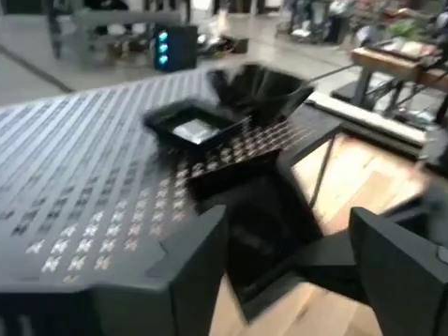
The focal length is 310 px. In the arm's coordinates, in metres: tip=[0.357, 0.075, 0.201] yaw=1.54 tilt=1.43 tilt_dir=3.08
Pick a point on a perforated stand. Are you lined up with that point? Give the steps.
Perforated stand: at (68, 177)
Spot straight below the gripper: (263, 324)
Error right in the image ≈ -0.132 m
Error up in the image ≈ 0.085 m
Image right, in the arm's axes = (cos(yaw), sin(yaw)) = (cos(1.54), sin(1.54)) = (0.031, 1.000)
Image up, in the arm's axes = (-sin(yaw), cos(yaw)) = (-1.000, 0.031)
Move = error right × image right + error up × image up = -0.132 × (0.031, 1.000) + 0.085 × (-1.000, 0.031) = (-0.089, -0.129) m
Target = tip + move = (0.357, 0.075) + (-0.089, -0.129) = (0.268, -0.054) m
Distance to move = √((-0.089)² + (-0.129)²) = 0.157 m
Lined up (within 0.02 m)? 0.157 ≥ 0.02, so no
